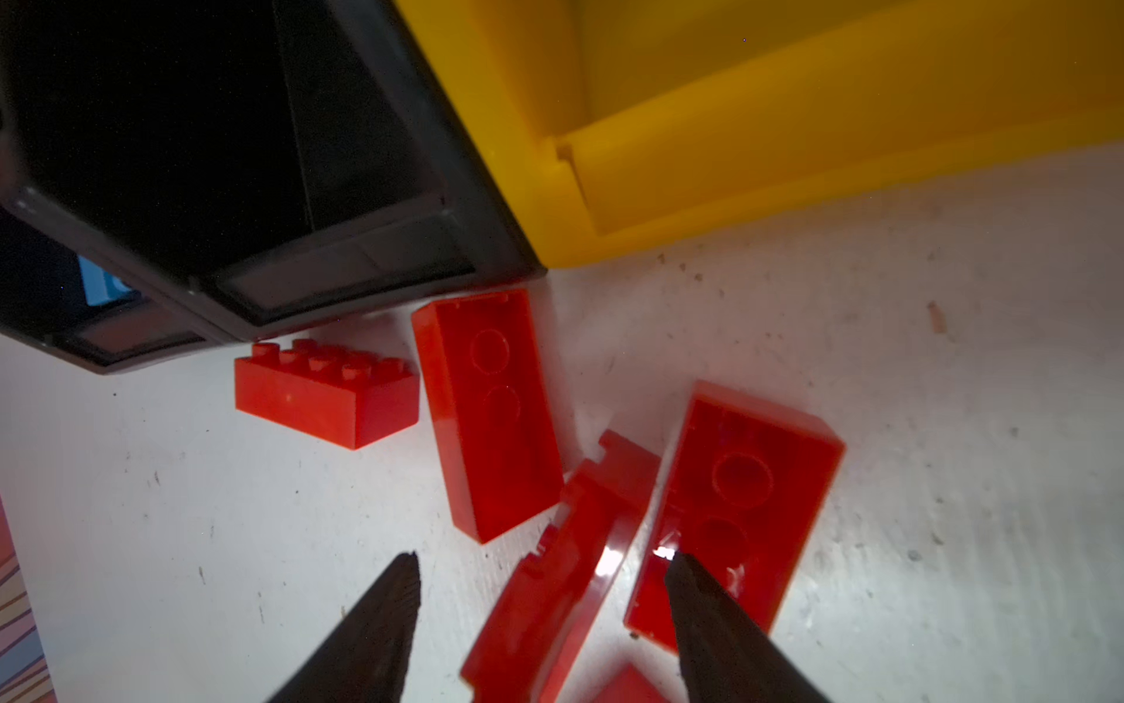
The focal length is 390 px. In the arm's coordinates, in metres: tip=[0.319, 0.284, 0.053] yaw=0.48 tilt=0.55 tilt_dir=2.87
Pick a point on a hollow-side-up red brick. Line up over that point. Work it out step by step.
Hollow-side-up red brick: pixel (748, 487)
Spot straight below the gripper: (549, 576)
Gap right in the picture ≈ 0.043 m
Gap up in the picture ≈ 0.019 m
Picture right, in the arm's axes = (cos(yaw), sin(yaw)) = (cos(0.48), sin(0.48)) = (0.887, 0.462)
Picture up, in the arm's axes = (-sin(yaw), cos(yaw)) = (-0.462, 0.887)
Move = gap right × picture right + gap up × picture up = 0.043 × (0.887, 0.462) + 0.019 × (-0.462, 0.887) = (0.029, 0.037) m
New position = tip + move = (0.319, 0.284) + (0.029, 0.037) = (0.348, 0.321) m
Distance to move = √(0.029² + 0.037²) = 0.047 m
Lined up before the move (within 0.02 m)? 0.047 ≥ 0.02, so no
